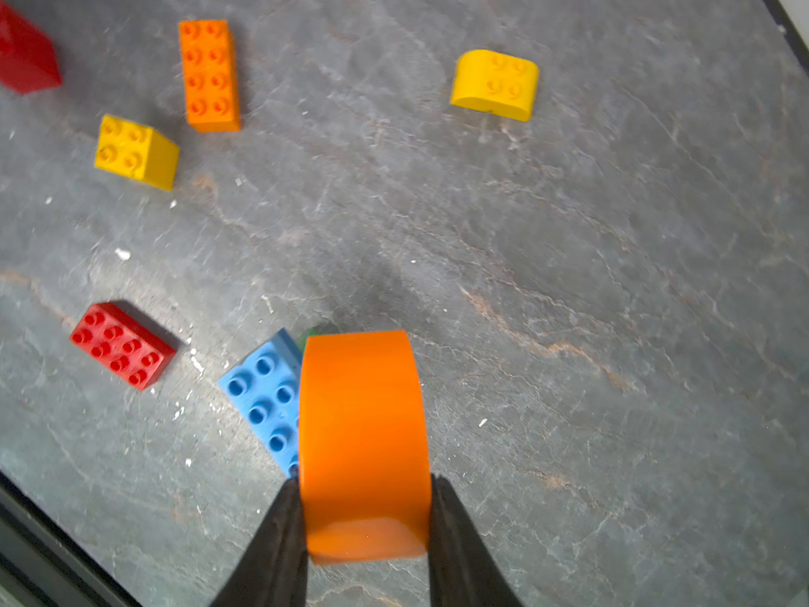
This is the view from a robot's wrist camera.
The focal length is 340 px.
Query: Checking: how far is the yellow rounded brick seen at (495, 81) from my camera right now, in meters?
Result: ~0.247m.
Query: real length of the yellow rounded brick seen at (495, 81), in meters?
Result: ~0.061m.
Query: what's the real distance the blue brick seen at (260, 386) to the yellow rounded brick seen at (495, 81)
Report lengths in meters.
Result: ~0.252m.
